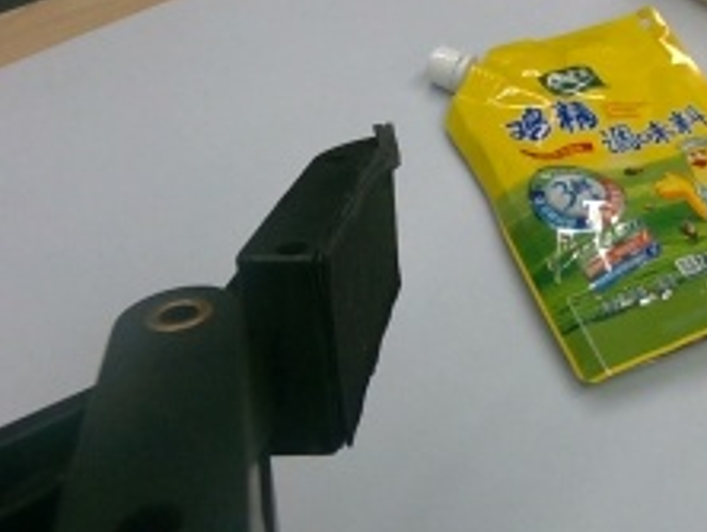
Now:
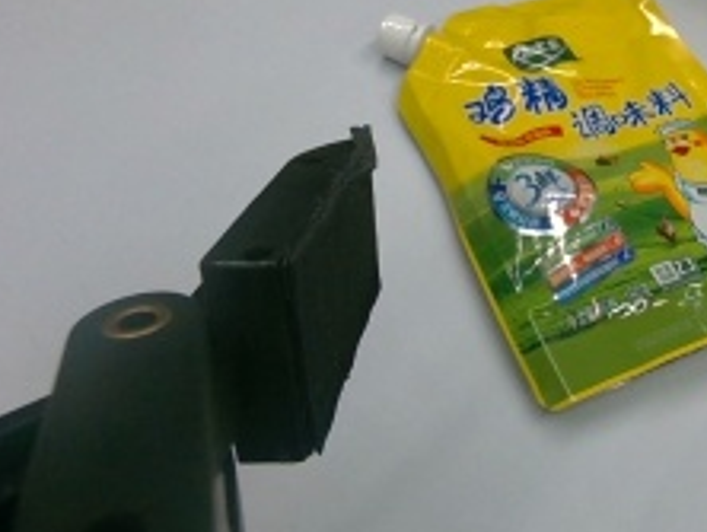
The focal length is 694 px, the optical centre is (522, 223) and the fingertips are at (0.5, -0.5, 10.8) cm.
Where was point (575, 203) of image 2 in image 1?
[606, 206]
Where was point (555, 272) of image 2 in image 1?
[590, 264]
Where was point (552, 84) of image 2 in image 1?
[583, 107]
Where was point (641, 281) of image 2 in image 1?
[667, 272]
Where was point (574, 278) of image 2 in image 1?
[608, 270]
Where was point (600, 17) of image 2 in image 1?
[624, 49]
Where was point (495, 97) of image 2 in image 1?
[532, 117]
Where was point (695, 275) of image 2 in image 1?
out of view
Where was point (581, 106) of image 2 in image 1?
[609, 126]
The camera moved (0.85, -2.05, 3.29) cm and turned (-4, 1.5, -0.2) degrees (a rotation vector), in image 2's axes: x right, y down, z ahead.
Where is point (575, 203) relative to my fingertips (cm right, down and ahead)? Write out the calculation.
Same point in image 1: (606, 206)
Lens distortion: small
With the camera's turn undone = (606, 206) rotated by (4, -1.5, 0.2) degrees = (588, 158)
Shift in y = 158 - 203 = -45 px
Pixels from centre = 158 - 223 = -65 px
Depth = (focal length * move down - pixels from centre * move ahead) / shift = (694 * (-2.05) - (-65) * 3.29) / (-45) = (-1422.7 - (-213.85)) / (-45) = -1208.85 / (-45) = 26.9 cm
Right of the camera = (x - centre x) * depth / focal length = (575 - 522) * 26.9 / 694 = 2.1 cm
Down from the camera = (y - centre y) * depth / focal length = (203 - 223) * 26.9 / 694 = -0.8 cm
Offset = (right, down, depth) - fingertips = (2.1, -0.8, 26.9) - (0.5, -0.5, 10.8) = (1.6, -0.3, 16.1) cm
Between the fingers? no
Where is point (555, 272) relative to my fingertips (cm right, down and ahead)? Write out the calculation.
Same point in image 1: (590, 264)
Lens distortion: small
With the camera's turn undone = (590, 264) rotated by (4, -1.5, 0.2) degrees = (572, 216)
Shift in y = 216 - 272 = -56 px
Pixels from centre = 216 - 223 = -7 px
Depth = (focal length * move down - pixels from centre * move ahead) / shift = (694 * (-2.05) - (-7) * 3.29) / (-56) = (-1422.7 - (-23.03)) / (-56) = -1399.67 / (-56) = 25.0 cm
Right of the camera = (x - centre x) * depth / focal length = (555 - 522) * 25.0 / 694 = 1.2 cm
Down from the camera = (y - centre y) * depth / focal length = (272 - 223) * 25.0 / 694 = 1.8 cm
Offset = (right, down, depth) - fingertips = (1.2, 1.8, 25.0) - (0.5, -0.5, 10.8) = (0.7, 2.3, 14.2) cm
Between the fingers? no
